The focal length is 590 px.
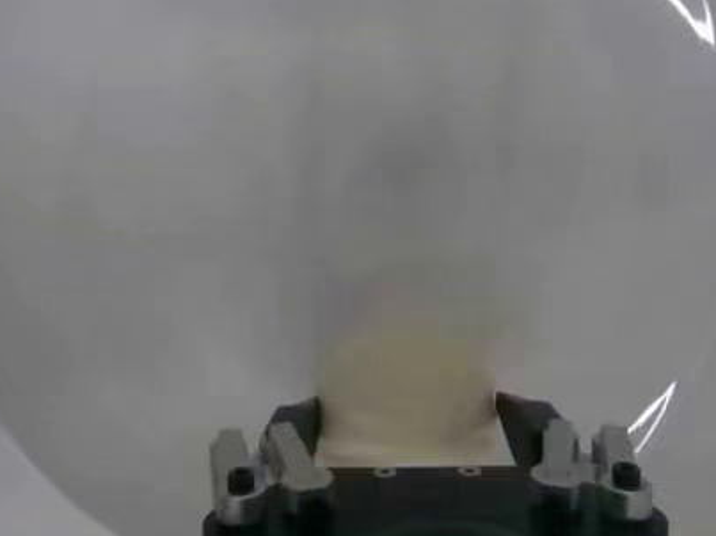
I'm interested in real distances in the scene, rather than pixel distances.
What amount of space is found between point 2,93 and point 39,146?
0.019 meters

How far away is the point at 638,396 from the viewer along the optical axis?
26.4cm

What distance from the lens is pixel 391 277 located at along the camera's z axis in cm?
23.6

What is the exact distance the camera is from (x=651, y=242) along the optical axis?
25.3 centimetres

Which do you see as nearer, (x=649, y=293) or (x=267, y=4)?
(x=267, y=4)

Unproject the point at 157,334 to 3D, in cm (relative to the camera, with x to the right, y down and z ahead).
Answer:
(-7.3, 2.4, 21.6)

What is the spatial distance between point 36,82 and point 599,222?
0.221 metres

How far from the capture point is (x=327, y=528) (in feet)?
0.459

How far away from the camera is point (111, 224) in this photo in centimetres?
20.9

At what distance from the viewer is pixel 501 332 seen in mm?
247

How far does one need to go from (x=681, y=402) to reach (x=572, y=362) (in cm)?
6.8

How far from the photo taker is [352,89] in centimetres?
22.5

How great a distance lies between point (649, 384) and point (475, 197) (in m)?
0.123

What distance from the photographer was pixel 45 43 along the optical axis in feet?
0.645

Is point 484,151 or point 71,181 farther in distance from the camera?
point 484,151

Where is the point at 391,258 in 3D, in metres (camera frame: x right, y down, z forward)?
(0.014, -0.004, 0.235)

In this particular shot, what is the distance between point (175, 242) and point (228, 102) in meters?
0.054

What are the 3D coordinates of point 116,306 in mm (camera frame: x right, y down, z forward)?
(-85, 14, 211)

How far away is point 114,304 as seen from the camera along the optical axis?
0.211 meters

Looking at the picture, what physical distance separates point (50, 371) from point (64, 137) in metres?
0.080
